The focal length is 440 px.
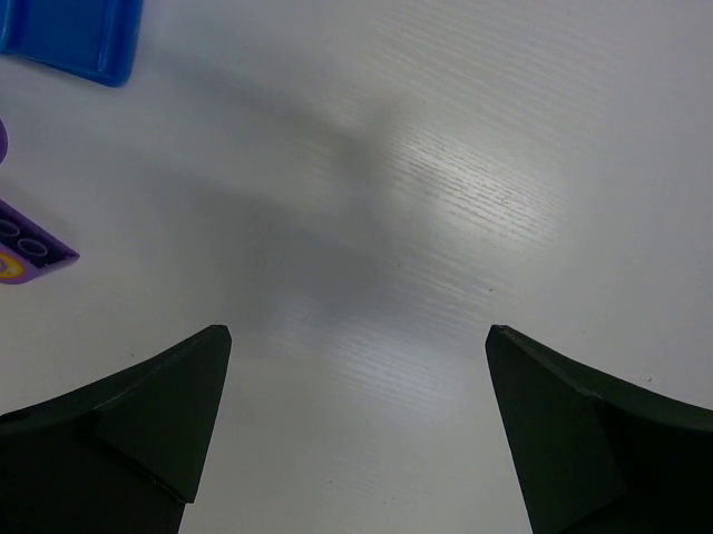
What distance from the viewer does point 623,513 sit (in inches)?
2.88

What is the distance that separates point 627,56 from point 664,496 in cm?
21.7

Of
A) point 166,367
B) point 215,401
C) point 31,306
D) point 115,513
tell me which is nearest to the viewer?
point 115,513

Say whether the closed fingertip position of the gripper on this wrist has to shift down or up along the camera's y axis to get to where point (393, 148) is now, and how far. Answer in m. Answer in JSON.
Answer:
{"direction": "up", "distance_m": 0.084}

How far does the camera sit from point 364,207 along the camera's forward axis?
22.9 centimetres

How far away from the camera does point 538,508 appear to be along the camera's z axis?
0.11m

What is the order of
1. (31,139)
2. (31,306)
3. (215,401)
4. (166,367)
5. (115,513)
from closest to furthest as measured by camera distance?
1. (115,513)
2. (166,367)
3. (215,401)
4. (31,139)
5. (31,306)

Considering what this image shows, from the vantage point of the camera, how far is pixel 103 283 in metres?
0.24

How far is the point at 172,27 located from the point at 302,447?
240 millimetres

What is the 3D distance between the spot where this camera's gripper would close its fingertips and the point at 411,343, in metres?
0.11

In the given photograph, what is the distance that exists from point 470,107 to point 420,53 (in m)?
0.04

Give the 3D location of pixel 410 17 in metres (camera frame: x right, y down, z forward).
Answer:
(0.022, -0.121, 0.205)

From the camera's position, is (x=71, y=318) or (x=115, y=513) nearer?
(x=115, y=513)

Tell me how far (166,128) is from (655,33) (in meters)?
0.24

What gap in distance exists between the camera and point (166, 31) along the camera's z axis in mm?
208

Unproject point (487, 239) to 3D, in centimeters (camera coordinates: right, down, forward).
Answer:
(6.5, -1.7, 23.3)

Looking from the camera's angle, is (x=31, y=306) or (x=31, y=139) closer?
(x=31, y=139)

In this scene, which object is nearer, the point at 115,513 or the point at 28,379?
the point at 115,513

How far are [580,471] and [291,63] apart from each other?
0.669ft

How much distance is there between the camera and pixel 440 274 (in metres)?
0.24

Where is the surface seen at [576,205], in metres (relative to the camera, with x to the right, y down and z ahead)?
(0.111, -0.035, 0.228)

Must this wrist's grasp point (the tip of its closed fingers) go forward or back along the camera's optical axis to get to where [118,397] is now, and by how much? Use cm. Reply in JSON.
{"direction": "back", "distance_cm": 6.4}

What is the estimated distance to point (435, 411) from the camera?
0.26m

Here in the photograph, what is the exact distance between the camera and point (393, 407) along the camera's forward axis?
0.26 meters

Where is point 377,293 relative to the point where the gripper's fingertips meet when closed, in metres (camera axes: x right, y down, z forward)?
(0.010, -0.010, 0.093)

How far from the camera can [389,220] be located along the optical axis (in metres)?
0.23

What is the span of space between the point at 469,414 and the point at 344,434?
0.08 meters
